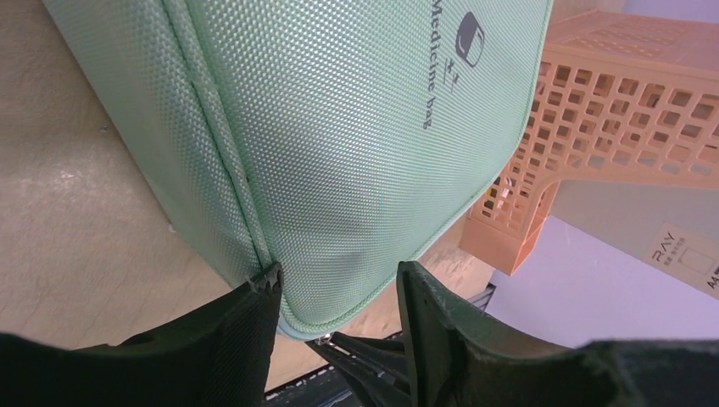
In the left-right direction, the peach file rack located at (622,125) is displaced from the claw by 27 cm right.
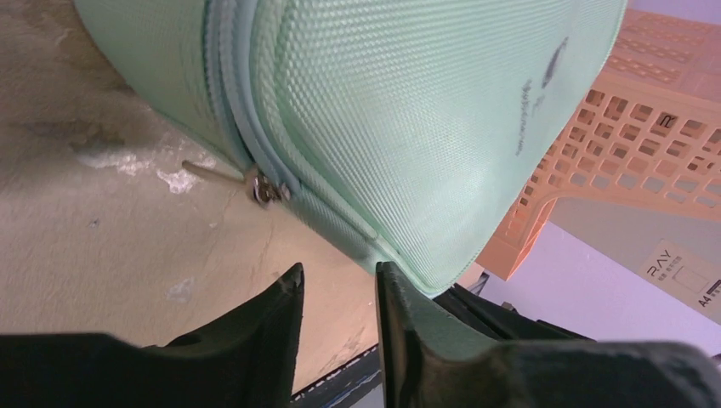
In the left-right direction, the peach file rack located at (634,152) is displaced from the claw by 27 cm right.
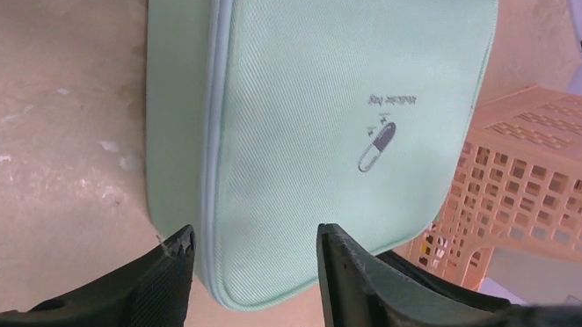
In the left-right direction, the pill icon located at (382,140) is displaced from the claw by 8 cm right.
